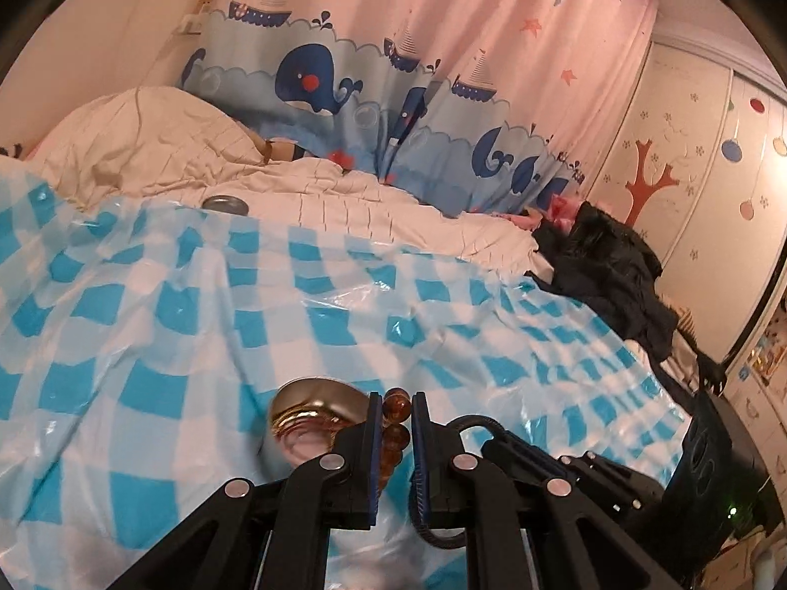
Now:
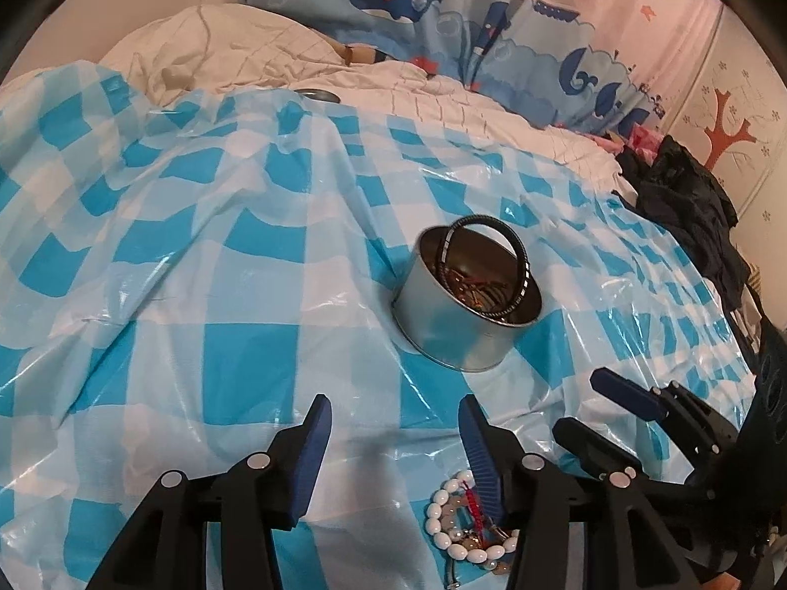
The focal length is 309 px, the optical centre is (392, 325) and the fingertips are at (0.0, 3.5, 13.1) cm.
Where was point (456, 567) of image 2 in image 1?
out of view
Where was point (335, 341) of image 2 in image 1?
[201, 495]
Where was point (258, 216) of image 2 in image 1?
[149, 366]
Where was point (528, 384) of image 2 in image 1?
[386, 523]
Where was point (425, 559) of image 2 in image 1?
out of view
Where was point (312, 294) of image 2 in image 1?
[183, 452]
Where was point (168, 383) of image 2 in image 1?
[90, 511]
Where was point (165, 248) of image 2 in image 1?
[75, 399]
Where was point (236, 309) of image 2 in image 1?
[128, 462]
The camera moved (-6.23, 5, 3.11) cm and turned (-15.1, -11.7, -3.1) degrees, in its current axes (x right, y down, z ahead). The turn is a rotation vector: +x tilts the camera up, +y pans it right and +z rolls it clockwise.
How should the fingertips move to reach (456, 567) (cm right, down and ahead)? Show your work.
Match in image 1: out of view, so can't triangulate
Depth by eye ~ 11.8 cm
Right of the camera ~ 3.2 cm
Down from the camera ~ 12.2 cm
Offset = (right, down, depth) - fingertips = (3.2, 12.2, 11.8) - (0.0, 3.5, 13.1) = (3.2, 8.7, -1.3) cm
Would closing now pinch that exact spot? no
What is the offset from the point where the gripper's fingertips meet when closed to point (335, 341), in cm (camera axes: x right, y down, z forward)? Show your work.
Match in image 1: (201, 495)
Lens distortion: too large to triangulate
Depth by eye ~ 16.8 cm
Right of the camera = (x - centre x) * depth / focal length = (335 - 392) * 16.8 / 309 = -3.1 cm
Down from the camera = (y - centre y) * depth / focal length = (341 - 325) * 16.8 / 309 = 0.9 cm
Offset = (right, down, depth) - fingertips = (-3.1, 0.9, 16.8) - (0.0, 3.5, 13.1) = (-3.1, -2.6, 3.7) cm
Would closing now pinch that exact spot? no
